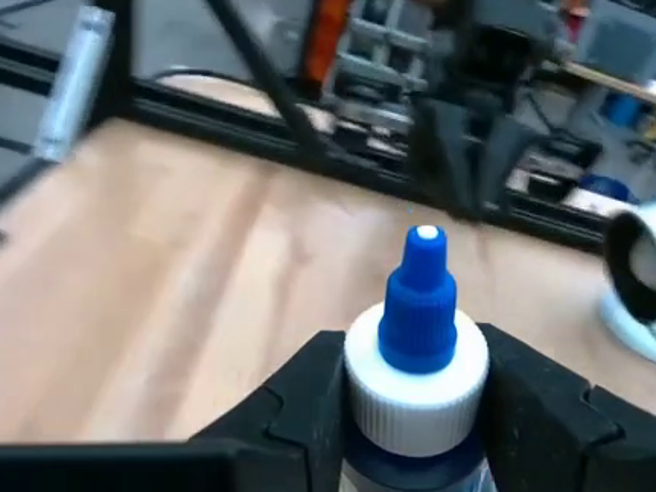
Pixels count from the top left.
**Please determine how far apart the point at (279, 428) and the point at (289, 421) are. In centimeters, please.**
approximately 0.2cm

**Please determine how far apart the point at (256, 405) and the point at (531, 233) are. In centimeters, please.**
approximately 56.5cm

**Please determine how far apart the point at (343, 279) and the point at (455, 38) are. In centimeters, please.**
approximately 21.0cm

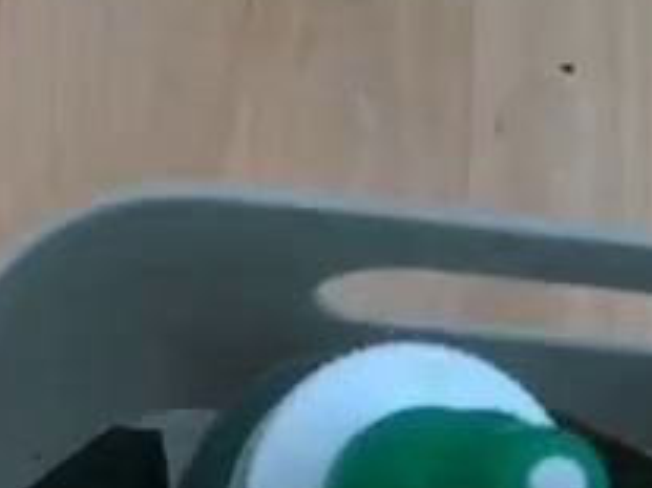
**Please determine how far apart the point at (442, 451) and the point at (171, 193) are. In centimeters, please.**
approximately 4.4cm

**Please determine how far apart the point at (297, 4) and the point at (514, 458) are. In centimeters, please.**
approximately 15.3cm

**Please determine how far apart the point at (237, 250) and the point at (533, 363) are. In centimeters, please.**
approximately 5.0cm

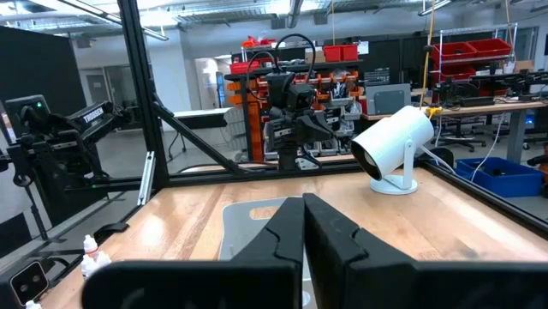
**Please determine how far apart the point at (233, 77) and the point at (460, 75) are. In centimeters, please.**
approximately 270.0cm

**Please determine how far apart the point at (193, 277) and the point at (358, 33) are. In centimeters, please.**
approximately 490.2cm

**Please determine how far apart the point at (152, 184) and the point at (254, 281) are. In centimeters, please.**
approximately 78.6cm

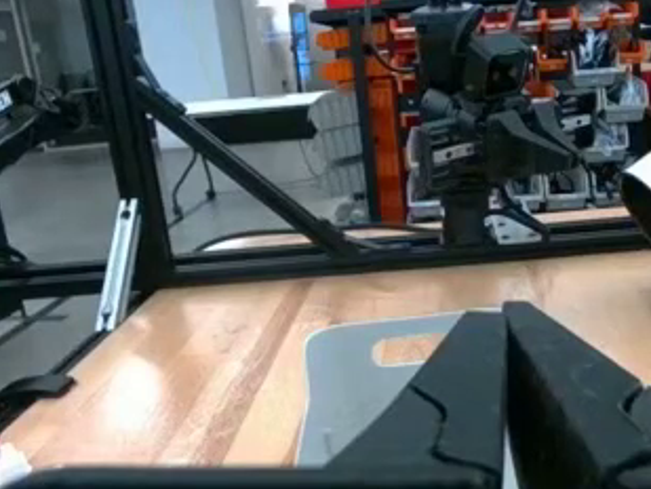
**Please determine how far apart the point at (178, 296) and the point at (441, 245) are. In centimeters, please.**
approximately 29.5cm

**Please determine how far apart the point at (576, 43) and the point at (536, 258) are. In centimeters, please.**
approximately 159.5cm

**Please determine how far apart the point at (289, 53) and the point at (205, 245) are. In centimeters, please.**
approximately 414.9cm

